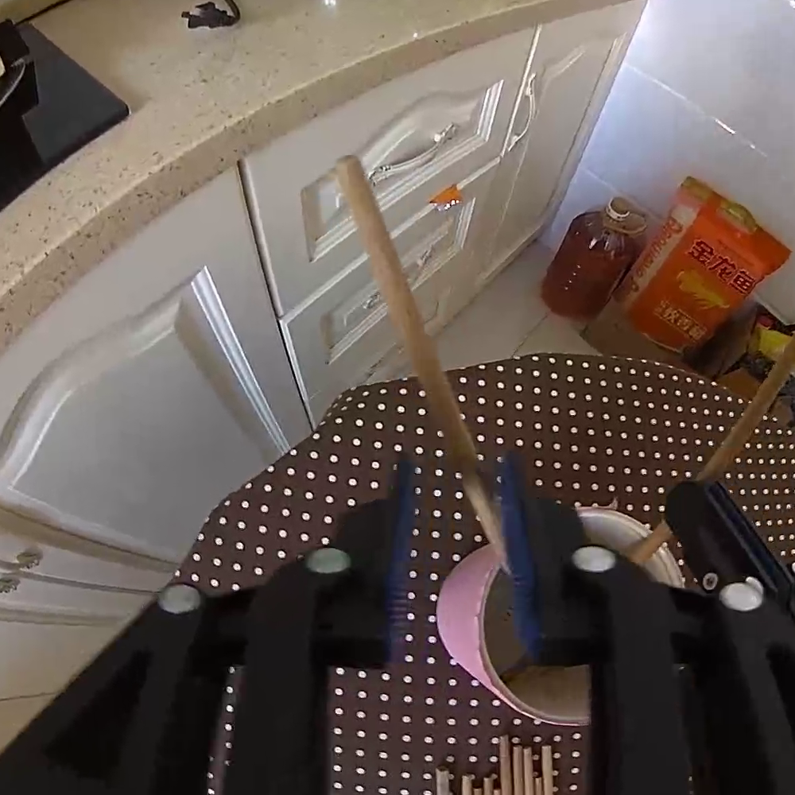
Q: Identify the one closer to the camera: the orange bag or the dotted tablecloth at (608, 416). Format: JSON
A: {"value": "dotted tablecloth"}
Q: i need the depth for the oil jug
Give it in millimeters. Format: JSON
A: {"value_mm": 1014}
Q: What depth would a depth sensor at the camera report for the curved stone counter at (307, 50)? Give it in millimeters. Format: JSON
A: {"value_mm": 309}
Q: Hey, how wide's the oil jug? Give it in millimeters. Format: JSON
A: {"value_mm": 157}
